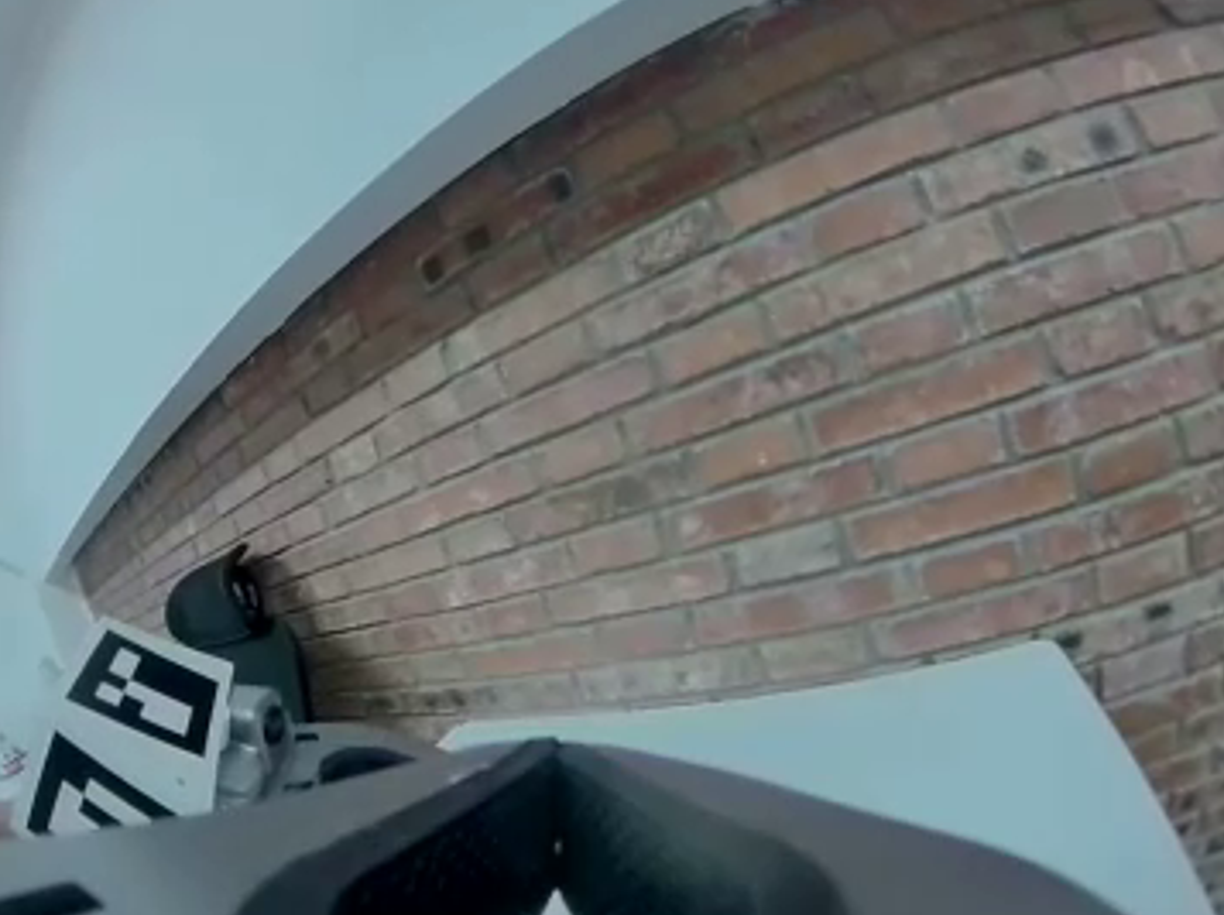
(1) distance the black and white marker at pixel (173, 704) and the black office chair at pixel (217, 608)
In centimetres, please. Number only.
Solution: 80.5
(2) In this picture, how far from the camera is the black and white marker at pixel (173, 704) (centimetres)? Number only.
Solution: 15.3
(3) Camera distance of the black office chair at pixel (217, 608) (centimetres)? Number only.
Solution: 77.8
